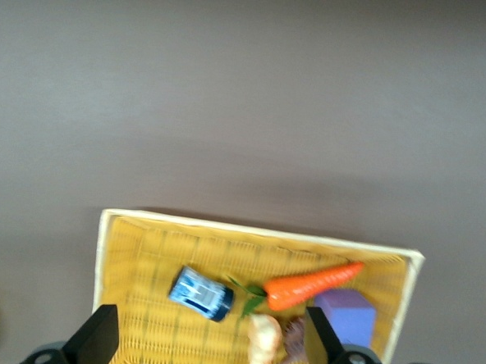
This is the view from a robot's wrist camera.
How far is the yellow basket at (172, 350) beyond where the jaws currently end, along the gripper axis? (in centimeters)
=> The yellow basket at (172, 350): 28.2 cm.
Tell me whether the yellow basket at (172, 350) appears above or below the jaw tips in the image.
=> In the image, the yellow basket at (172, 350) is below the jaw tips.
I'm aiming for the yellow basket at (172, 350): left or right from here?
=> The yellow basket at (172, 350)? left.
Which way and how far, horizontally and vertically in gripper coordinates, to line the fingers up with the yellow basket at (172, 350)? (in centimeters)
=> The gripper should go 8.0 cm to the left and 19.9 cm down.
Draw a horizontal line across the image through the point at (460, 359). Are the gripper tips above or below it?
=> In the image, the gripper tips are above the point at (460, 359).
